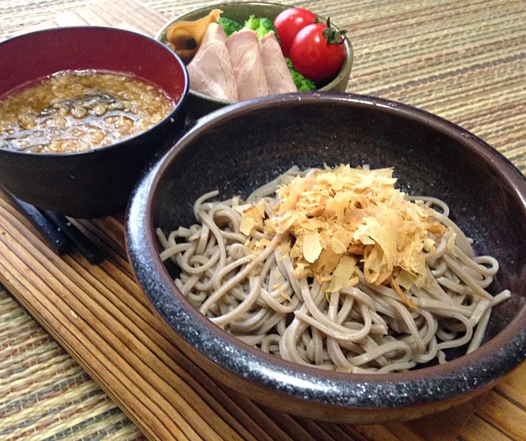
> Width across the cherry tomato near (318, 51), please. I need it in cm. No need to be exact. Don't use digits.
three centimetres
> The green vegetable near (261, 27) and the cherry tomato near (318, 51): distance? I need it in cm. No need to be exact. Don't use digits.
five centimetres
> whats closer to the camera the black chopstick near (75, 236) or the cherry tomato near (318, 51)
the black chopstick
